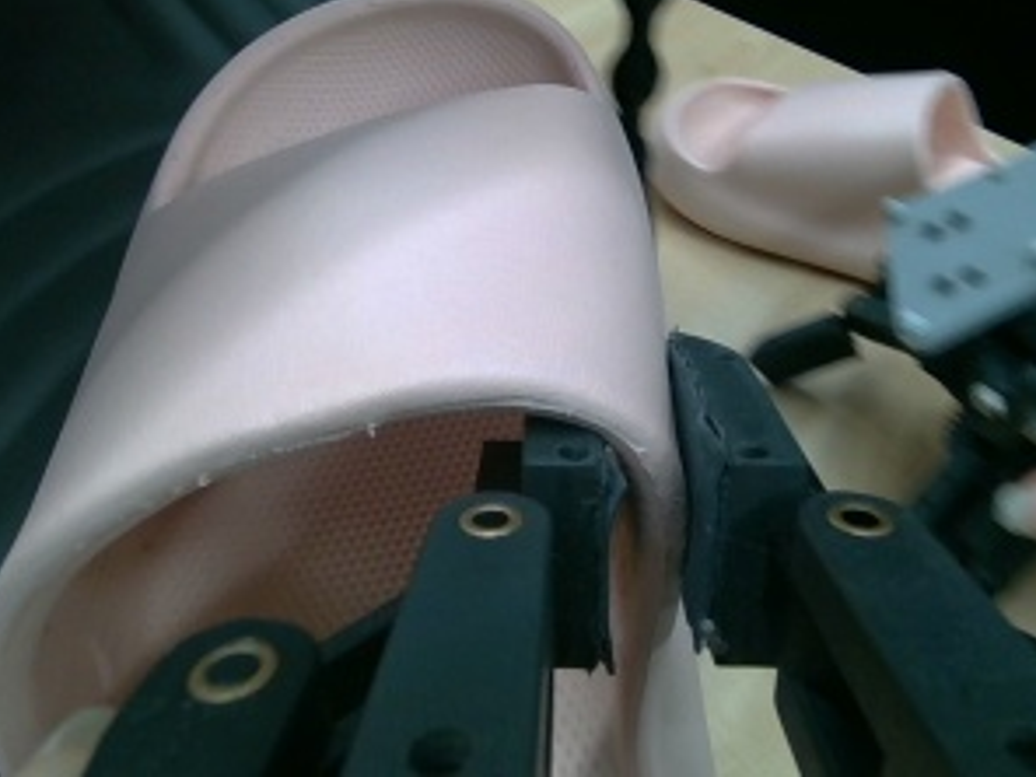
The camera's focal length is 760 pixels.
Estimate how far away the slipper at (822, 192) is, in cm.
36.2
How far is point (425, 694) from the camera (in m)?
0.051
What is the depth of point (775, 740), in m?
0.246
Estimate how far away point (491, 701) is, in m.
0.051
